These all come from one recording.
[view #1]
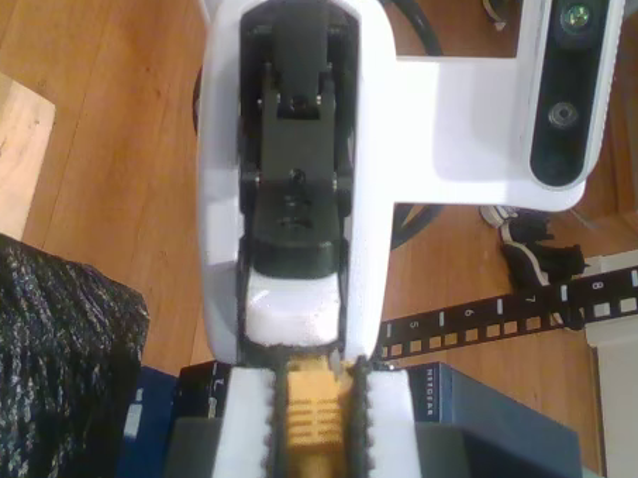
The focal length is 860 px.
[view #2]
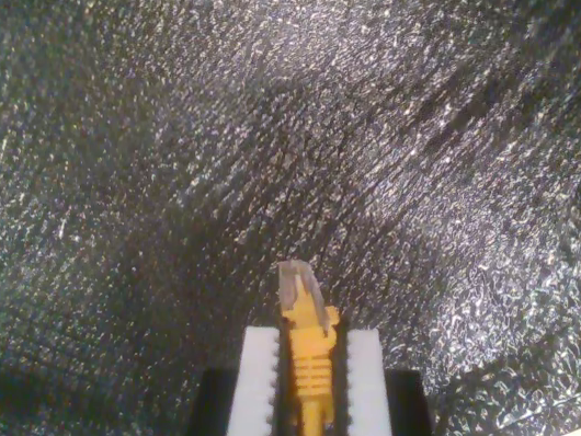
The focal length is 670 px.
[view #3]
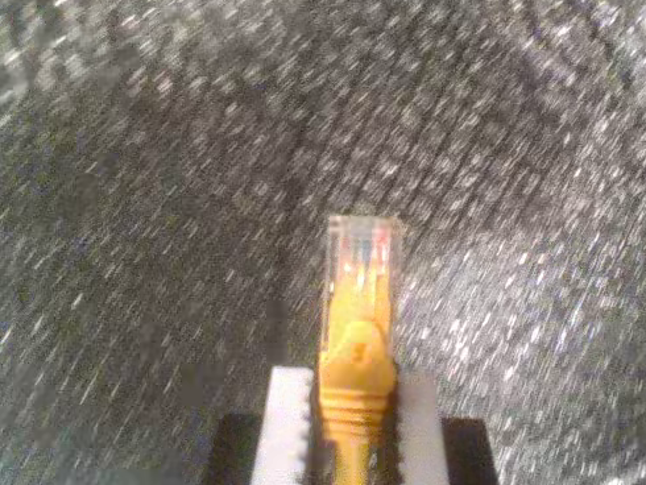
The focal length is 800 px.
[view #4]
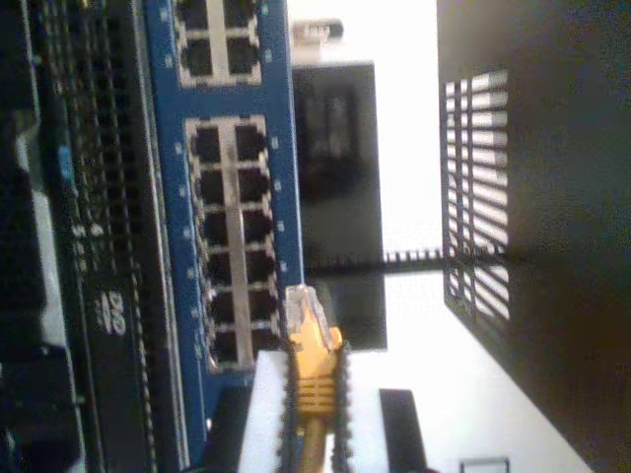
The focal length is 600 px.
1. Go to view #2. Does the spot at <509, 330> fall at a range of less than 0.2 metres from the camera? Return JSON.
{"value": false}
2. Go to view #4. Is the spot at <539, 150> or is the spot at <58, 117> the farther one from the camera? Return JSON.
{"value": "spot at <539, 150>"}
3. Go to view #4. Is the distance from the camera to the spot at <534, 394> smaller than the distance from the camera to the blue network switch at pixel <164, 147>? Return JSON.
{"value": false}
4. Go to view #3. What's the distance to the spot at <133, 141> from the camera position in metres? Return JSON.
{"value_m": 0.28}
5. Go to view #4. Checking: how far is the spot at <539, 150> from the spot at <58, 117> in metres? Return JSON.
{"value_m": 0.29}
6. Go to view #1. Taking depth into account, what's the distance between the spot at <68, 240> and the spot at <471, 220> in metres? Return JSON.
{"value_m": 1.57}
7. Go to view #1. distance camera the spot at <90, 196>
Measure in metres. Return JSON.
{"value_m": 1.73}
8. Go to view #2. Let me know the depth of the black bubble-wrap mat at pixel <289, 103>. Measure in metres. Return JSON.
{"value_m": 0.34}
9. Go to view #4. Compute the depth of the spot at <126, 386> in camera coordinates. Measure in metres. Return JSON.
{"value_m": 0.20}
